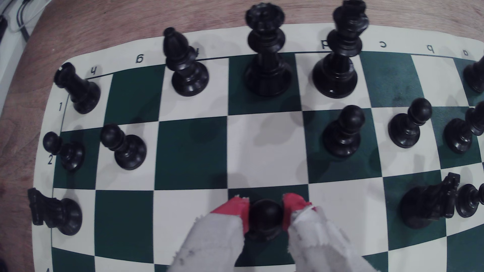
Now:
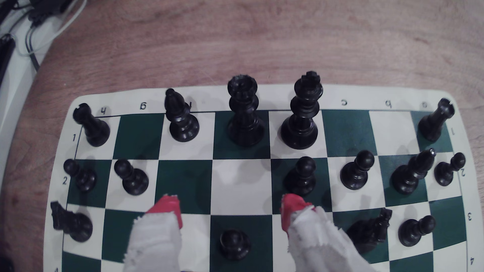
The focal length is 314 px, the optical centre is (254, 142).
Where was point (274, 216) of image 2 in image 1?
[310, 186]
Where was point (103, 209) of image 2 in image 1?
[93, 191]
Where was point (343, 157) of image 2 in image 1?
[390, 107]
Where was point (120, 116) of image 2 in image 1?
[112, 74]
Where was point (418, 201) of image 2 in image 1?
[473, 162]
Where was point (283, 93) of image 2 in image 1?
[312, 33]
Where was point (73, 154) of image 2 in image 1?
[59, 126]
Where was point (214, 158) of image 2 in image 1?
[229, 113]
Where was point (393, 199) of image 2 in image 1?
[448, 159]
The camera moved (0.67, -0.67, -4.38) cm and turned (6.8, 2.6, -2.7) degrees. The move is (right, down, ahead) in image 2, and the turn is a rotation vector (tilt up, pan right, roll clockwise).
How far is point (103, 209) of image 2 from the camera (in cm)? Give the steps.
Same point in image 1: (93, 191)
Lens distortion: too large to triangulate
Depth by eye ~ 18.2 cm
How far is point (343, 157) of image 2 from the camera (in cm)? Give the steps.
Same point in image 1: (390, 107)
Lens distortion: too large to triangulate
Depth by eye ~ 19.8 cm
